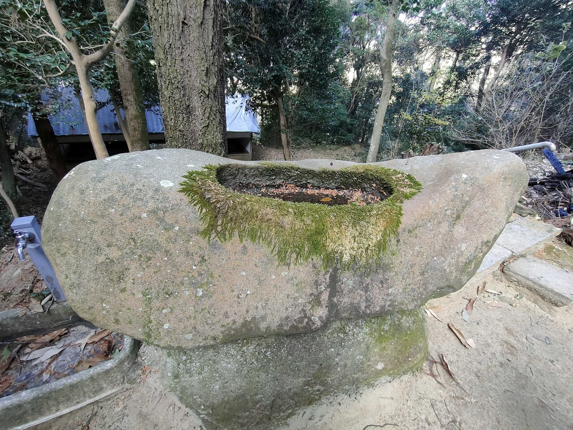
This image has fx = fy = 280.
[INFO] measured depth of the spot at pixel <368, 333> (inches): 53.1
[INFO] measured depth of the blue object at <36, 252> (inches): 57.0
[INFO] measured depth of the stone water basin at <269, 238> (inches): 44.3
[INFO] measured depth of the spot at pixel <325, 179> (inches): 65.8
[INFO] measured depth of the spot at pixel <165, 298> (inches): 42.0
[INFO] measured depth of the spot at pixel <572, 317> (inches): 76.3
